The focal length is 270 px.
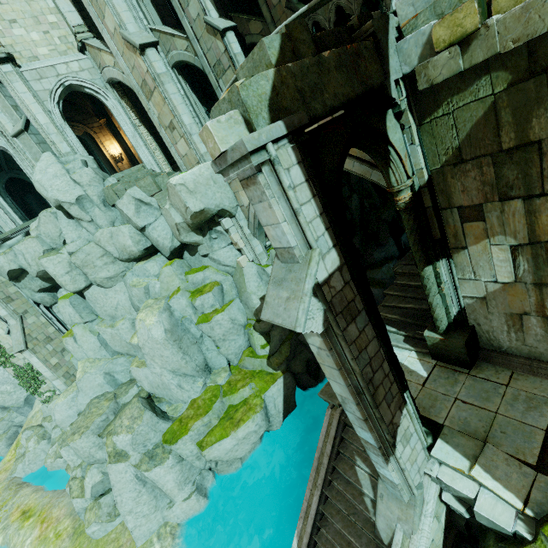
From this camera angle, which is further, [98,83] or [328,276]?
[98,83]

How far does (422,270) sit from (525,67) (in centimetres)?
390

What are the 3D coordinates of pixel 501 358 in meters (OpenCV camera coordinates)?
(5.72, 2.12, 6.90)

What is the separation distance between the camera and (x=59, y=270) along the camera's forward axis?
49.8 feet

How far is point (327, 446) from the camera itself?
25.8ft

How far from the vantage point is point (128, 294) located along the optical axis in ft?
53.0

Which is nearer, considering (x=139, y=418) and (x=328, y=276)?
(x=328, y=276)

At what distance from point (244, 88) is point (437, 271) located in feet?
19.0

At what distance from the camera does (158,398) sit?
14766mm

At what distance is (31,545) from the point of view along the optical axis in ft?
48.7

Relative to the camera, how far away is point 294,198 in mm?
3512

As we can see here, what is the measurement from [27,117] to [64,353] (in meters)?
14.0

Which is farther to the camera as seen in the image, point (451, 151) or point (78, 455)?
point (78, 455)

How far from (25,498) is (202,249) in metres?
21.1

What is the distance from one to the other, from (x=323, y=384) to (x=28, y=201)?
3131cm

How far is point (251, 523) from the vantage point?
11719 mm

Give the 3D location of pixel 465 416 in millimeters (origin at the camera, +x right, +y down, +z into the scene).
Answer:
(4403, 3280, 6305)

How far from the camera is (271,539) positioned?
10914 mm

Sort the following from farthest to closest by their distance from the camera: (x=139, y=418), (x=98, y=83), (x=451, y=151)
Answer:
(x=98, y=83) > (x=139, y=418) > (x=451, y=151)

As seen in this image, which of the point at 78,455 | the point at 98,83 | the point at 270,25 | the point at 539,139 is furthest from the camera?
the point at 270,25

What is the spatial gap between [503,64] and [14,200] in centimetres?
3609

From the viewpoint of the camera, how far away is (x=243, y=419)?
1274 centimetres

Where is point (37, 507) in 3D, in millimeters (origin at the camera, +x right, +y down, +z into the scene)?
(-14784, 14570, 17109)
